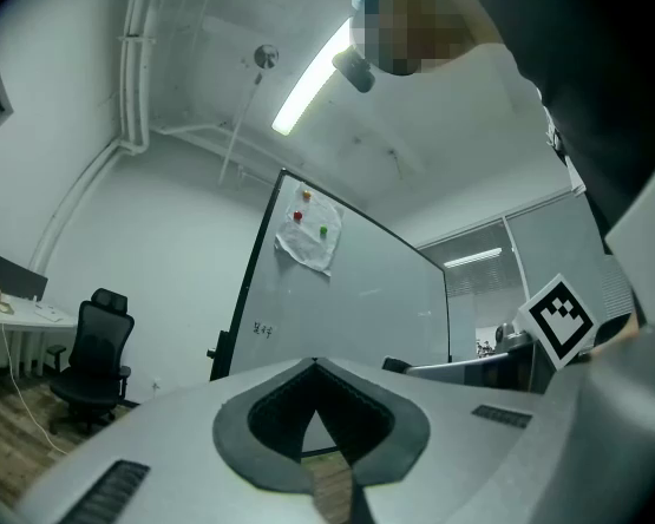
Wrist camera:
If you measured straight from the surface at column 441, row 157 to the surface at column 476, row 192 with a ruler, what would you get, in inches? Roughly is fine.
around 33 in
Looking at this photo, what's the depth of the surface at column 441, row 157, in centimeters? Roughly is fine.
around 221 cm
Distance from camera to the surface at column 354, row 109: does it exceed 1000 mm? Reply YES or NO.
YES
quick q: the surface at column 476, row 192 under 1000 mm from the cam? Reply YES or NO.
NO
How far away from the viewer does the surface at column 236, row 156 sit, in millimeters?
around 2156 mm
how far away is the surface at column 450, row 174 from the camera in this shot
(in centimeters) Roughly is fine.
around 210 cm
